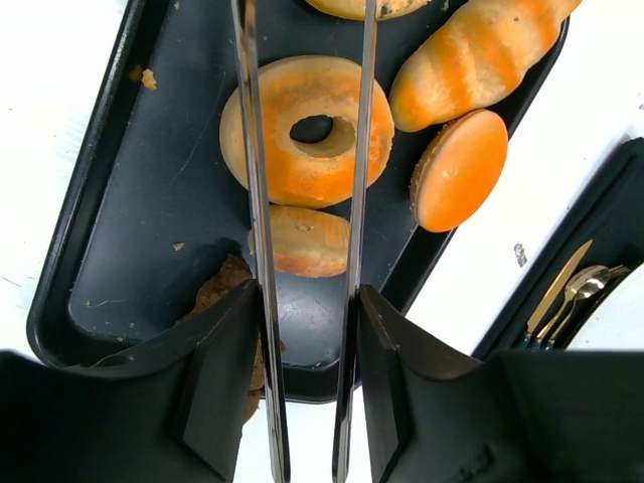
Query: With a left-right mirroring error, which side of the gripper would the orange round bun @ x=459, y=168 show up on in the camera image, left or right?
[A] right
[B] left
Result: [B] left
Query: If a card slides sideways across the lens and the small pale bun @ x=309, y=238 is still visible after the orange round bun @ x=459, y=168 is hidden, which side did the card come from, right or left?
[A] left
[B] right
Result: [B] right
